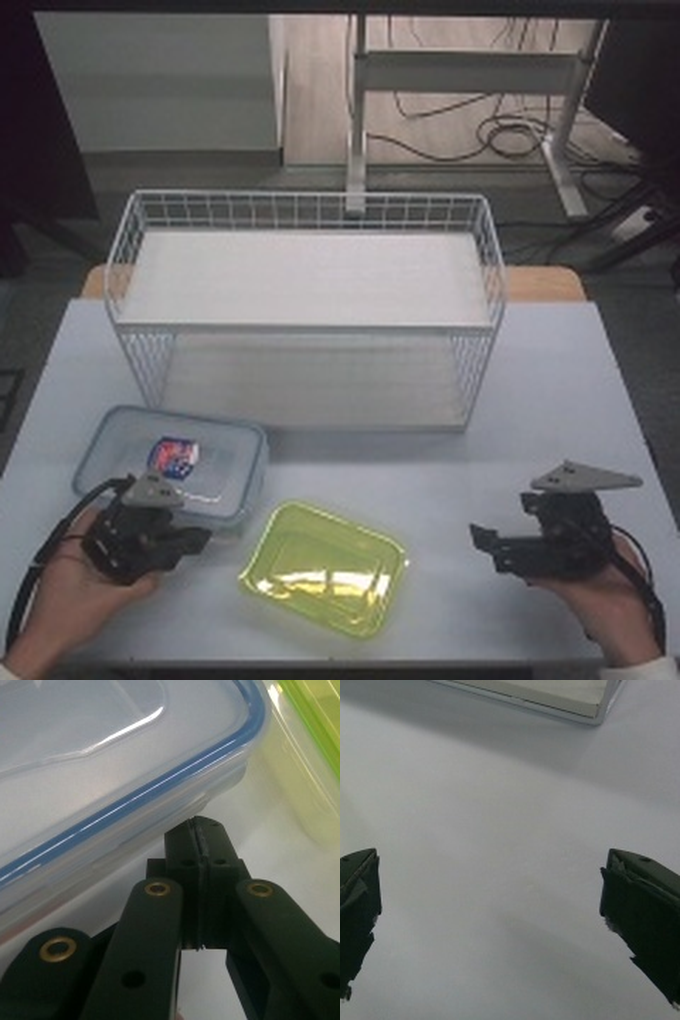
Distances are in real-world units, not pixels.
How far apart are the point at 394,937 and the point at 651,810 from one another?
0.508 feet

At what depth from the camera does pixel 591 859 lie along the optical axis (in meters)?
0.17

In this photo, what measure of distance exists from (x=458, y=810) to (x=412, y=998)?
10.5 cm

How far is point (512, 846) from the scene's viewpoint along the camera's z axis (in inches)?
6.85

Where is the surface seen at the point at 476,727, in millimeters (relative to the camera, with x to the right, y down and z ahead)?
(-24, -87, 217)

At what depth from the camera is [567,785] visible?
192mm

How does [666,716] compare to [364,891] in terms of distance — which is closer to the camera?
[364,891]

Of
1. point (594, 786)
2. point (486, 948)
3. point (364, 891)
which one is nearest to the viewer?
point (364, 891)

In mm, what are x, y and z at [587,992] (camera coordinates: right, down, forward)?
(33, 62, 141)

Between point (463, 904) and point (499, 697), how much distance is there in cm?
15.6

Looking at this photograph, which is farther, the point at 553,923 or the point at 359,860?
the point at 553,923

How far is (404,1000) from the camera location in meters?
0.14

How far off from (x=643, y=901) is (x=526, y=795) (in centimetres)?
12.0

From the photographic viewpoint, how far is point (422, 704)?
0.23 m

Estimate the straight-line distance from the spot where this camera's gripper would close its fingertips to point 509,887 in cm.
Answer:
5.3

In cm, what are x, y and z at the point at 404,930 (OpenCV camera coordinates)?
(-5.4, 4.1, 15.3)

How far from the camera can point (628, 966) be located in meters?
0.15

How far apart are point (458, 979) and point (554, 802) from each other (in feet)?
0.36

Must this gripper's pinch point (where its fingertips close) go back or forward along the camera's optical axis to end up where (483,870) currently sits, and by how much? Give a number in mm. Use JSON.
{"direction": "forward", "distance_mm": 55}

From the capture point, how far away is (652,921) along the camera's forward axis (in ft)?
0.26

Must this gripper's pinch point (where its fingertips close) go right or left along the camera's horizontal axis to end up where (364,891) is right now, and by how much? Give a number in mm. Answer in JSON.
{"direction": "left", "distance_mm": 30}

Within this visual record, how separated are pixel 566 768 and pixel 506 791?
4.0 cm

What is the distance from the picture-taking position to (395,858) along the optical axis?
172 millimetres

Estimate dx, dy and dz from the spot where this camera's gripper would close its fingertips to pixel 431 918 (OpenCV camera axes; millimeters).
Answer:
(-33, 29, 43)

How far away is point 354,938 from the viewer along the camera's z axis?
7.2 centimetres

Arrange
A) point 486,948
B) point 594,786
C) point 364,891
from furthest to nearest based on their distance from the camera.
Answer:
point 594,786 → point 486,948 → point 364,891
